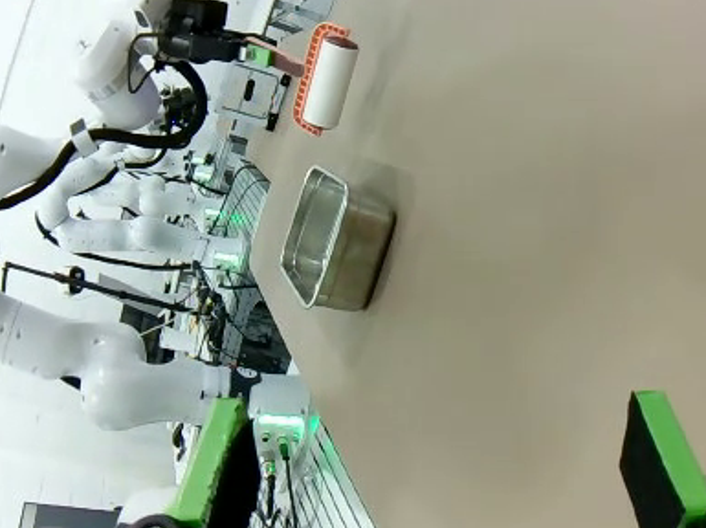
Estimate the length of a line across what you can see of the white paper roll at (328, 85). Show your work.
Actual size: about 10.7 cm
Endpoints: (317, 127), (342, 39)
Apparent size = sqrt((342 - 317)^2 + (127 - 39)^2) = 91 px
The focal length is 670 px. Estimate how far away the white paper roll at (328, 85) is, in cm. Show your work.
Distance = focal length * actual size / apparent size = 670 * 10.7 / 91 = 78.8 cm
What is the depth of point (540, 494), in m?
0.351
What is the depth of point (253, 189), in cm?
250.4
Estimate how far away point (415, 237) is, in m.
0.584
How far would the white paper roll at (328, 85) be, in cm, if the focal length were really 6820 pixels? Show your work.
Distance = focal length * actual size / apparent size = 6820 * 10.7 / 91 = 801.9 cm
